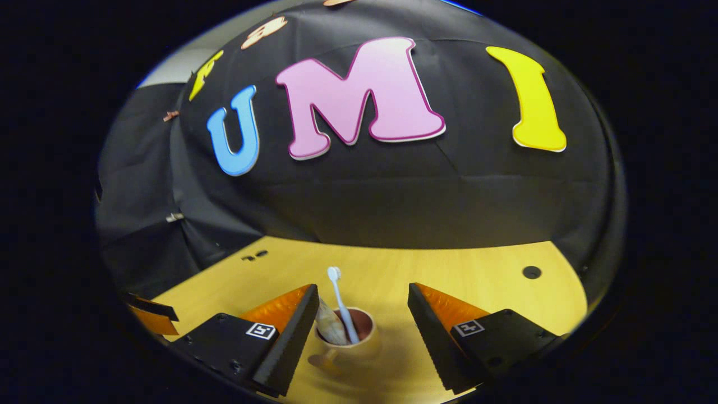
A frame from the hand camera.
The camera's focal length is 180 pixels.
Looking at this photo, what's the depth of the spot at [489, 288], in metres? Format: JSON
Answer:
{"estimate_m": 0.243}
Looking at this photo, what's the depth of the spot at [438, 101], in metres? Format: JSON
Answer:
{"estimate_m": 0.263}
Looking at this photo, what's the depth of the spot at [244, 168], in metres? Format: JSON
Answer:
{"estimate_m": 0.482}
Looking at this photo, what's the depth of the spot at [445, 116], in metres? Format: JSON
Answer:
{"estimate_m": 0.273}
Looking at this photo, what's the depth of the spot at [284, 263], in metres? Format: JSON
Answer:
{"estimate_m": 0.510}
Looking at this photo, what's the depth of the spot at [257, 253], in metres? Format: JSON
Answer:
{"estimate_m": 0.604}
